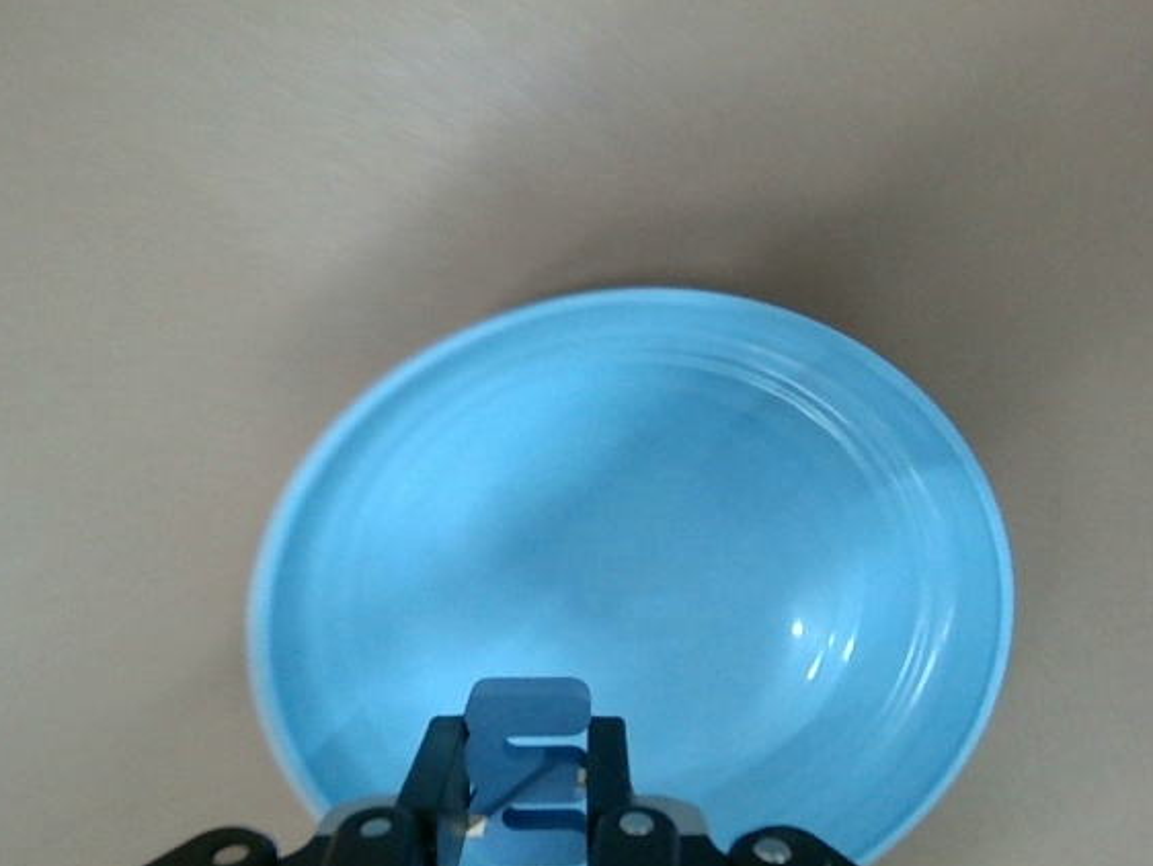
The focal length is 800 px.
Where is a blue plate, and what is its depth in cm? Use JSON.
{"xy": [630, 557], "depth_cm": 21.7}
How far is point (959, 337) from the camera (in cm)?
20.6
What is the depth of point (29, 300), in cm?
19.6
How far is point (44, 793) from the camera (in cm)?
24.7
